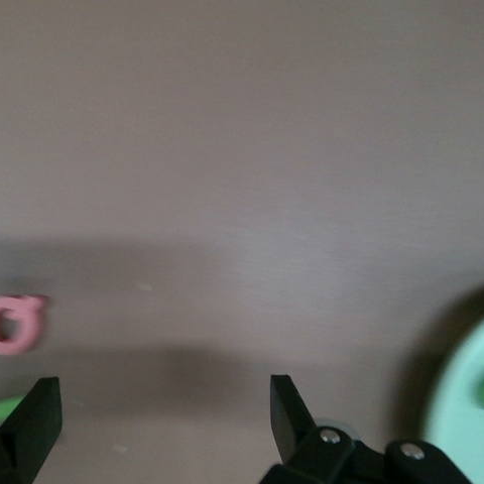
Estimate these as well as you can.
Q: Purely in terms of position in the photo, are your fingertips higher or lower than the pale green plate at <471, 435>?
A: Higher.
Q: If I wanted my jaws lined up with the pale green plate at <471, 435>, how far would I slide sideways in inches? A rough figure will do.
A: 6 in right.
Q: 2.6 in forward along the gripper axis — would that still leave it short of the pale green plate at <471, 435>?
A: No.
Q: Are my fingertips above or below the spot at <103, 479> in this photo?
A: Above.
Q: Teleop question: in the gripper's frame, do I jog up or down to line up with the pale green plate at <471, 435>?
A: Down.
